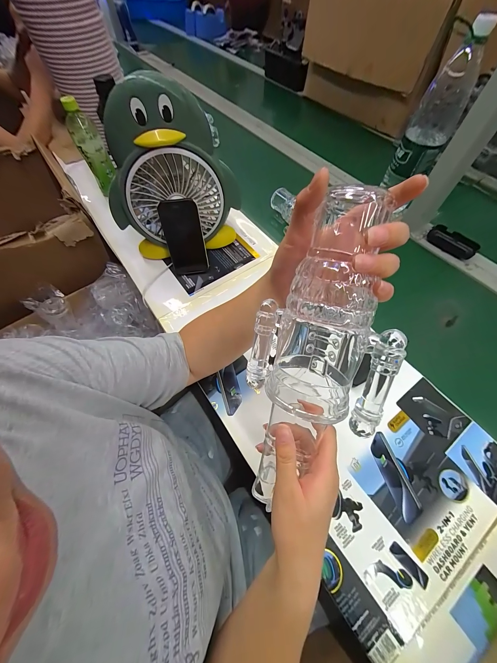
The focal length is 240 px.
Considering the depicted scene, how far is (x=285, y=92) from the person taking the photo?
1.08 meters

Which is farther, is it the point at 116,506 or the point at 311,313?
the point at 116,506

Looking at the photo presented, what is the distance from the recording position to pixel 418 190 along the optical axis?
161 millimetres

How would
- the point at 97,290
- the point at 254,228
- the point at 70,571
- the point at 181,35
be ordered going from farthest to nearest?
the point at 181,35 > the point at 97,290 > the point at 254,228 > the point at 70,571

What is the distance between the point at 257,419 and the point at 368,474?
0.610ft

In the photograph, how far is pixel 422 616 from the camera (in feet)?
0.95

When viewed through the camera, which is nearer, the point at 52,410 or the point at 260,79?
the point at 52,410

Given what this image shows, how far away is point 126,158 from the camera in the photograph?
40.2 cm

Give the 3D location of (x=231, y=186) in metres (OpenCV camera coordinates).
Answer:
(-0.035, -0.303, 0.495)

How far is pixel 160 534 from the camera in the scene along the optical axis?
242 mm

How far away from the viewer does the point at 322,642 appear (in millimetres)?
438

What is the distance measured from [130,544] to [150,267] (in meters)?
0.50

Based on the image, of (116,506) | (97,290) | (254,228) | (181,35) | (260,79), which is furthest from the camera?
(181,35)

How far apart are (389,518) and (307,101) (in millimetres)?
1499

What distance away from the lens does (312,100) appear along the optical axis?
103.0 cm

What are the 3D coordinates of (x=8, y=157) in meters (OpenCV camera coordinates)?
(-0.769, -0.558, 0.761)

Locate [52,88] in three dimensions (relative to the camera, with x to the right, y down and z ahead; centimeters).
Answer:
(-70.1, -86.8, 85.0)

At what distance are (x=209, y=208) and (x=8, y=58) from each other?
1.79m

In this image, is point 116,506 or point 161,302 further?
point 161,302

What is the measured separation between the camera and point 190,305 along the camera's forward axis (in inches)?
20.15

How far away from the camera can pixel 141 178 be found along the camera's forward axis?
43.0cm

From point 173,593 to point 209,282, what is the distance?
0.47 meters

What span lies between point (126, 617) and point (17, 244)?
0.74 m
